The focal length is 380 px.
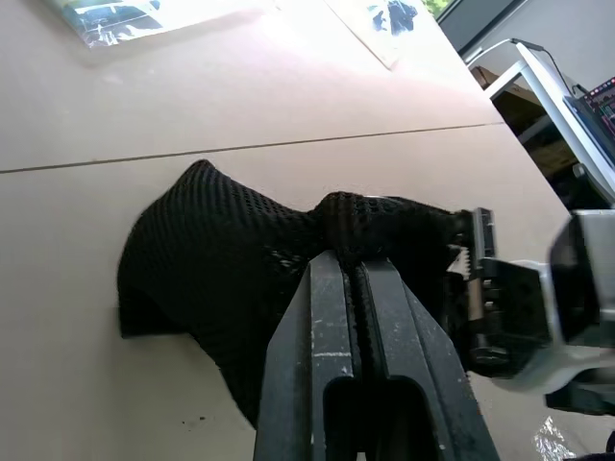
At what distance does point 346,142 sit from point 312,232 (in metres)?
0.235

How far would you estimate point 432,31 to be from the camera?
2.116 ft

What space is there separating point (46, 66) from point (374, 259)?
0.221 metres

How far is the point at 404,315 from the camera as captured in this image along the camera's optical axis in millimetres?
69

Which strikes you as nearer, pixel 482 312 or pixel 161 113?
pixel 482 312

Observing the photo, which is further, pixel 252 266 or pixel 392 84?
pixel 392 84

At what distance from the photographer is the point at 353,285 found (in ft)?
0.268

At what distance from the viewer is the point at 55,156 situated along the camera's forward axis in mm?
184

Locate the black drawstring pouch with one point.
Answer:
(221, 279)

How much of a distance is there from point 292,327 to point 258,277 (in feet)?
0.139

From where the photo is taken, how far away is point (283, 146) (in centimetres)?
27.8

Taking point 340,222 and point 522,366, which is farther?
point 522,366

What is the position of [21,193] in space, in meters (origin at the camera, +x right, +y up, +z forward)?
(-0.128, 0.017, 0.168)

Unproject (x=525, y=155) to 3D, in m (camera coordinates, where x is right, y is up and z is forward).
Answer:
(0.355, 0.126, 0.612)

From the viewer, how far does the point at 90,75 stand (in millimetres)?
219

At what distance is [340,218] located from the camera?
9.3 cm

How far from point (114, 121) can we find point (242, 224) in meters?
0.143

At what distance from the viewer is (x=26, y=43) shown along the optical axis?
0.207m
